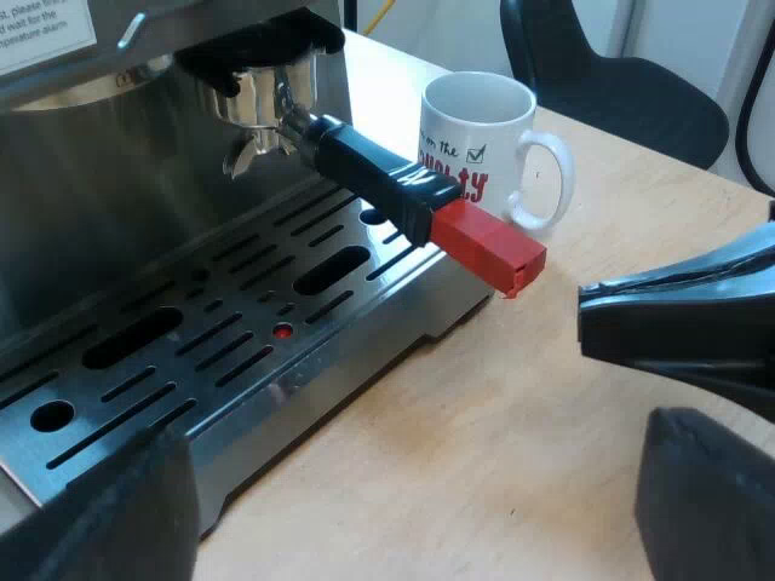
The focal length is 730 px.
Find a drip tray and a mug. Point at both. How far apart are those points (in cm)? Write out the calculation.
Drip tray: at (314, 379), depth ≈ 37.7 cm
Mug: at (480, 139), depth ≈ 49.6 cm
Offset in the image plane ≈ 18.0 cm
Depth offset = 49.6 − 37.7 = 11.9 cm
Distance = √(offset in the image plane² + depth offset²) = √(18.0² + 11.9²) = 21.6 cm
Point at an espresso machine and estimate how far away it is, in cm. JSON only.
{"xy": [97, 183], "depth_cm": 37.1}
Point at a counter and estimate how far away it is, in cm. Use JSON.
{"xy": [507, 436], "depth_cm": 41.6}
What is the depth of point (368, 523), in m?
0.372
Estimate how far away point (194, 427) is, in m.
0.342
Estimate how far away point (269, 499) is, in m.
0.379
